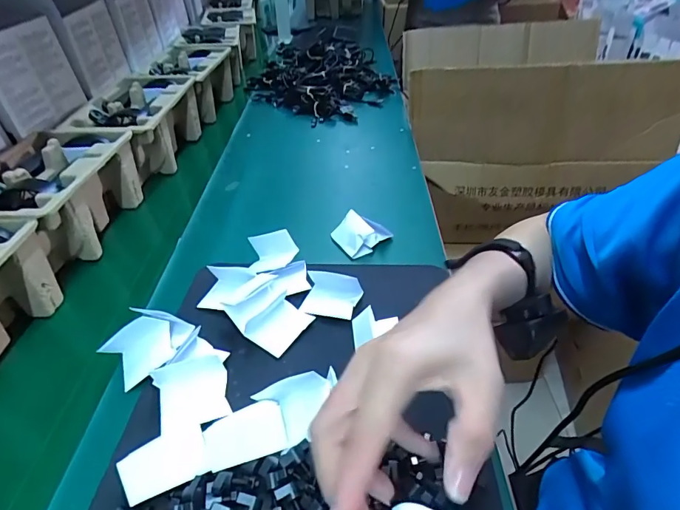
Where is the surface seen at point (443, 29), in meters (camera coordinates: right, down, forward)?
(0.285, -0.625, 1.188)

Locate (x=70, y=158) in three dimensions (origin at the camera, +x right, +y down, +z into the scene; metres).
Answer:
(-0.382, -0.137, 0.609)

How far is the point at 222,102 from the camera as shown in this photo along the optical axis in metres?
0.988

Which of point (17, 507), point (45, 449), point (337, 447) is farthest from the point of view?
point (45, 449)

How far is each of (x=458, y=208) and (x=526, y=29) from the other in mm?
527

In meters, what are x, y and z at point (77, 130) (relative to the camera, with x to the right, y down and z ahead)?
(-0.379, -0.180, 0.622)

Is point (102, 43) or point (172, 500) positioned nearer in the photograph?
point (172, 500)

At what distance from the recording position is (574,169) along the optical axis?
814 millimetres

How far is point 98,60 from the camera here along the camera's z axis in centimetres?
74.8

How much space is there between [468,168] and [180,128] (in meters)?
0.548

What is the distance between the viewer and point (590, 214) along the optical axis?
338 mm

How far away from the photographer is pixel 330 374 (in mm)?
370

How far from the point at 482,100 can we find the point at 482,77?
0.126ft

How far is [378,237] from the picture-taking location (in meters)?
0.549

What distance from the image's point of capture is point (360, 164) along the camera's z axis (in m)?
0.736

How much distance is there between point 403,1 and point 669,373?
1.346 m

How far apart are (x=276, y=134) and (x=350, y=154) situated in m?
0.162

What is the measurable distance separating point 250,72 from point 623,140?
0.892 metres

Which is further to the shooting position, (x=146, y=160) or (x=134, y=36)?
(x=134, y=36)

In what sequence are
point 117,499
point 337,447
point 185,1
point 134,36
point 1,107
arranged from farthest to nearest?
point 185,1 > point 134,36 > point 1,107 > point 117,499 > point 337,447

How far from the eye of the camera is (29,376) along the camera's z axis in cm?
46.3

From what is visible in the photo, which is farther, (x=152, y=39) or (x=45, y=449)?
(x=152, y=39)

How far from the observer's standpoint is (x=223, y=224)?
639 millimetres
